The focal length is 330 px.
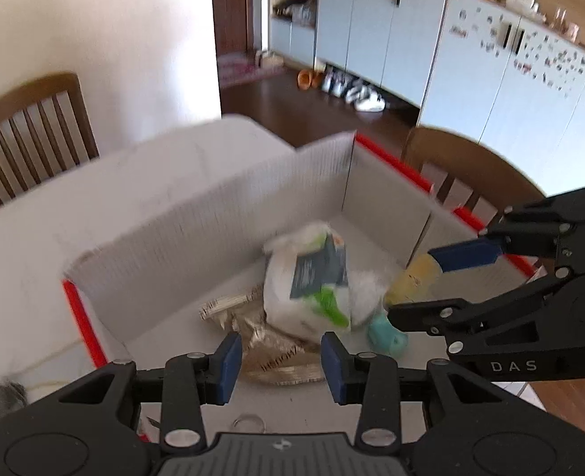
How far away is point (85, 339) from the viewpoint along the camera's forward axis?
0.527ft

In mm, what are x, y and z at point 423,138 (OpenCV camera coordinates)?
(223, -171, 524)

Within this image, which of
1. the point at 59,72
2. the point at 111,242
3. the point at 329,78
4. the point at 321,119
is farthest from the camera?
the point at 329,78

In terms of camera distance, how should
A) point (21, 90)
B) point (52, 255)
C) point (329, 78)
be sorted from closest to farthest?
1. point (52, 255)
2. point (21, 90)
3. point (329, 78)

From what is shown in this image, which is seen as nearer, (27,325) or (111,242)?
(111,242)

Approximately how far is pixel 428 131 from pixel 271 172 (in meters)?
0.371

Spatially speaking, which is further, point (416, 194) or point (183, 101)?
point (183, 101)

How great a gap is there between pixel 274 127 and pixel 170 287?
6.062 ft

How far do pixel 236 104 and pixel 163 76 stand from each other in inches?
45.47

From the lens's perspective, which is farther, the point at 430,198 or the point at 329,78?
the point at 329,78

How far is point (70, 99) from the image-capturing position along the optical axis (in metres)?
0.793

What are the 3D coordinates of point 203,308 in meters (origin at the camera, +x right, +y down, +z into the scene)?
(-0.074, 0.058, 0.267)

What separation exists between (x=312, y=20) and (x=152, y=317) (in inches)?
102.35

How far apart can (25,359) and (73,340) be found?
0.065 meters

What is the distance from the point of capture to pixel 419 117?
1898 millimetres

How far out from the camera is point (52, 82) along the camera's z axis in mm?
720

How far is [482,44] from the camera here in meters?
1.300

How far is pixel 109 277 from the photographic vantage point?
21.4 cm

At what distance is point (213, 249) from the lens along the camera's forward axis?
0.912 feet

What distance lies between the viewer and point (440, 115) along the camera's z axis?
1757 millimetres

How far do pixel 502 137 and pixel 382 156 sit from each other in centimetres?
166.1

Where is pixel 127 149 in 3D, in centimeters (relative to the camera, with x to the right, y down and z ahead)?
(-25.4, -14.2, 46.4)

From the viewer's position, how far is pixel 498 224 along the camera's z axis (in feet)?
0.598
